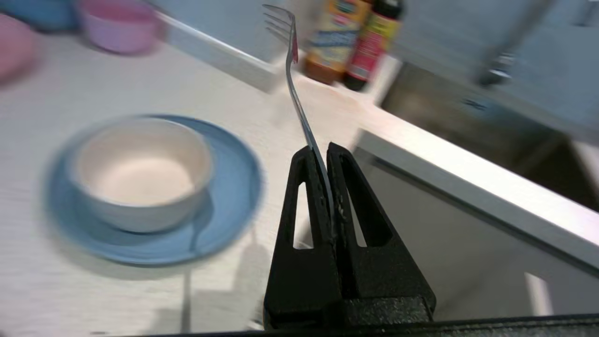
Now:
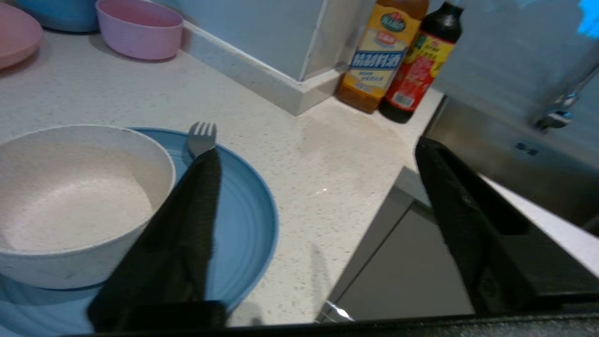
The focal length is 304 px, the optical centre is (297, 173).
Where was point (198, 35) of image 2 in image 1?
[173, 26]
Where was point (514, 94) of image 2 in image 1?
[464, 56]
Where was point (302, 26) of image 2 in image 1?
[266, 15]
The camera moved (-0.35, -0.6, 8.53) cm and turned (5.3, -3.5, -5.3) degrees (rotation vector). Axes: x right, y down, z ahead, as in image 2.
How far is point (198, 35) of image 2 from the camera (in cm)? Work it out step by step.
Match in image 1: (173, 26)
Lens distortion: small
Corrected for the turn = (173, 26) rotated by (-5.3, 3.5, 5.3) degrees = (210, 53)
Shift in y = 53 - 35 = 18 px
Pixels from centre = 53 - 173 = -120 px
Depth = (focal length * move down - pixels from centre * move ahead) / shift = (304 * (-0.6) - (-120) * 8.53) / 18 = (-182.4 - (-1023.6)) / 18 = 841.2 / 18 = 46.7 cm
